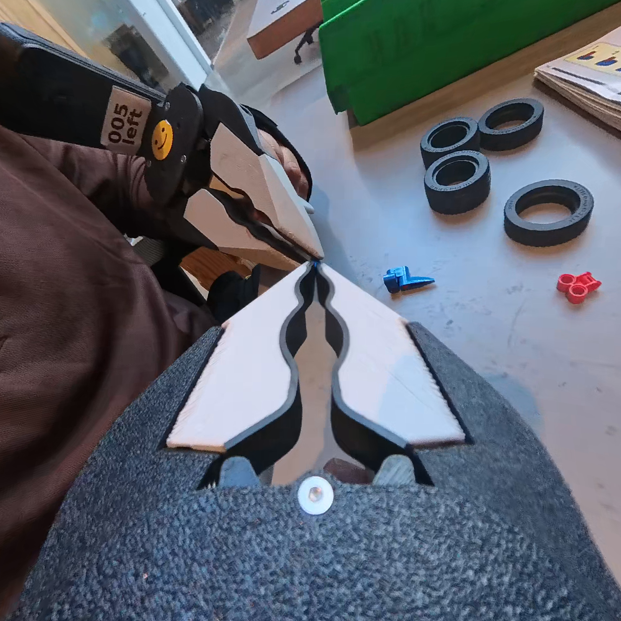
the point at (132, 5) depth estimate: 309.5cm
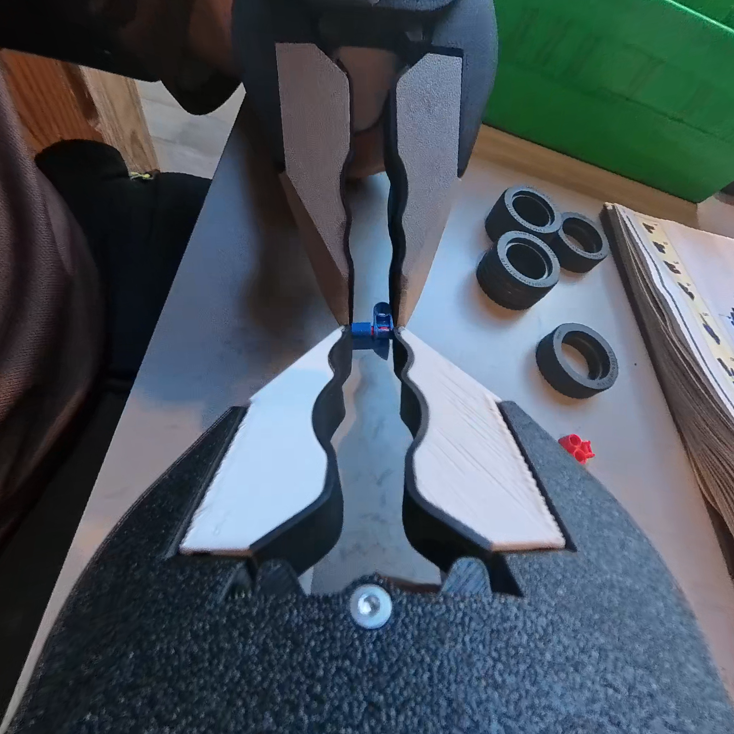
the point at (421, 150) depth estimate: 13.8cm
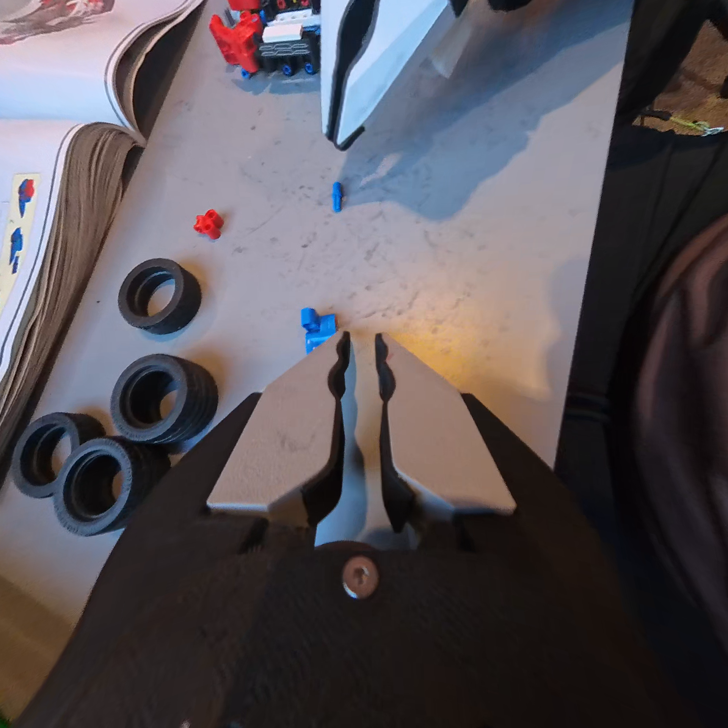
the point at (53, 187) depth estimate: 17.7cm
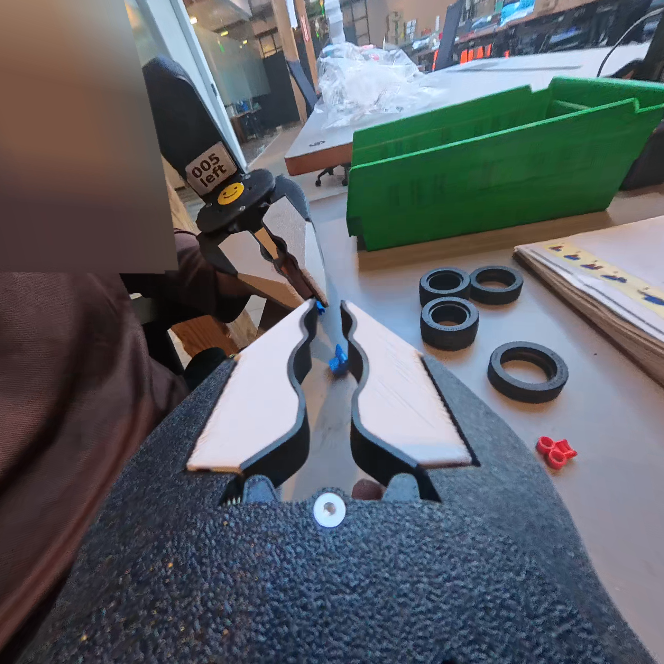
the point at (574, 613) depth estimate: 4.0cm
